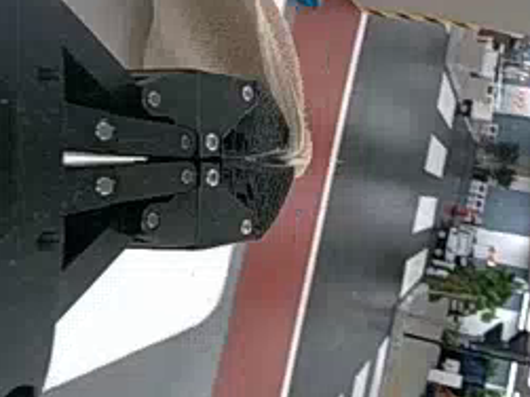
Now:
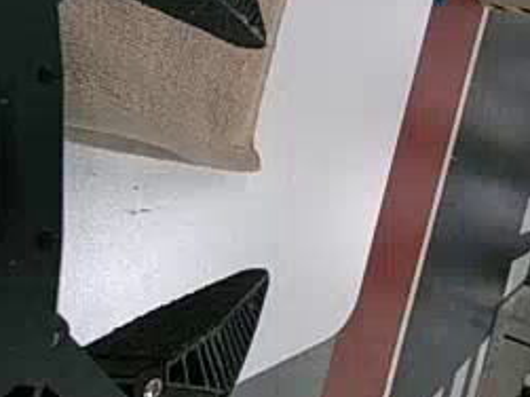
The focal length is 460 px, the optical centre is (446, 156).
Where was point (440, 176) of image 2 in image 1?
[325, 181]
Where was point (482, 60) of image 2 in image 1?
[363, 64]
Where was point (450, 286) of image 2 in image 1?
[344, 291]
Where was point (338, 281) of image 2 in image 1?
[199, 273]
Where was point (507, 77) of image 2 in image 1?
[390, 80]
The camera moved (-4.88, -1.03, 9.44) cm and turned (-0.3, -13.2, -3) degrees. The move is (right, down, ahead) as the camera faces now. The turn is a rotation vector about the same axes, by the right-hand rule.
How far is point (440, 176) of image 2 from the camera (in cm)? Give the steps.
Same point in image 1: (325, 181)
Lens distortion: small
Without the rotation = (325, 181) rotated by (0.3, 13.2, 3) degrees = (433, 174)
Disparity in x = 433 − 440 = -7 px, too small to triangulate
Depth ≈ 315.1 cm
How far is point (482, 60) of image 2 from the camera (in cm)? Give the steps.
Same point in image 1: (363, 64)
Lens distortion: small
Without the rotation = (363, 64) rotated by (0.3, 13.2, 3) degrees = (475, 61)
Disparity in x = 475 − 482 = -7 px, too small to triangulate
Depth ≈ 340.5 cm
